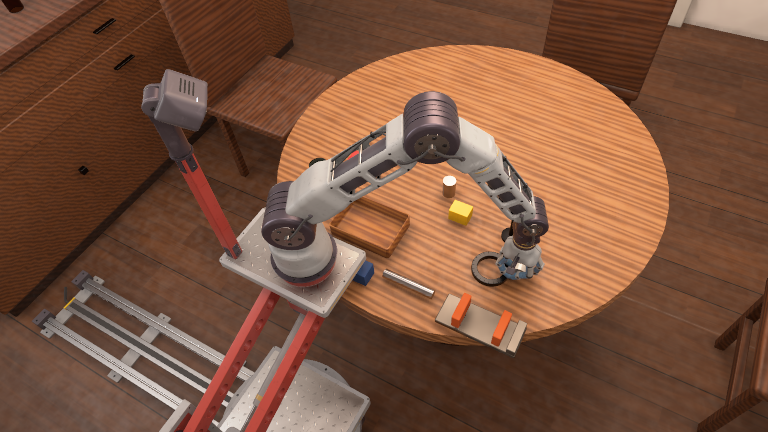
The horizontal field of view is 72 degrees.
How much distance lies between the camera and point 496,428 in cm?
195.1

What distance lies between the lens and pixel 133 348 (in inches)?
86.84

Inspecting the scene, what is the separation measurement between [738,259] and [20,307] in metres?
3.14

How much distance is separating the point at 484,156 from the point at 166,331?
1.73m

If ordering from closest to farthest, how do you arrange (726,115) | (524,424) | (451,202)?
(451,202) < (524,424) < (726,115)

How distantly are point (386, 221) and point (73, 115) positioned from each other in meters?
1.52

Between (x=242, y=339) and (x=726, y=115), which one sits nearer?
(x=242, y=339)

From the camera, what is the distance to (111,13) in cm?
221.9

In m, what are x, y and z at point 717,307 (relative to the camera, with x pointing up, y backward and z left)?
(-0.374, -2.179, -1.362)

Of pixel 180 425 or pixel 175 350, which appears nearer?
pixel 180 425

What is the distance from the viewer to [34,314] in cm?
236.4

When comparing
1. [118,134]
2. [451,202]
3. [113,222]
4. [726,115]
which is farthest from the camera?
[726,115]

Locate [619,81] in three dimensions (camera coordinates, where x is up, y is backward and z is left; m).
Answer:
(0.572, -2.270, -1.002)

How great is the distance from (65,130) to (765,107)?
3.42m

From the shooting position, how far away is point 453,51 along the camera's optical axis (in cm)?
209.1

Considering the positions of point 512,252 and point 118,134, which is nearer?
point 512,252

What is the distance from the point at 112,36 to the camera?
7.435 feet

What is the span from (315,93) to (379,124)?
25.74 inches

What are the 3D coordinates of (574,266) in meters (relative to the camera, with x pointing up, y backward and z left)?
(-0.140, -1.480, -0.529)

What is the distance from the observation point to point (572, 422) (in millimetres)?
1947

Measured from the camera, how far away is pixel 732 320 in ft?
7.03

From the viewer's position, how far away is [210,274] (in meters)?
2.43

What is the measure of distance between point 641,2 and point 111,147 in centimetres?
231.9
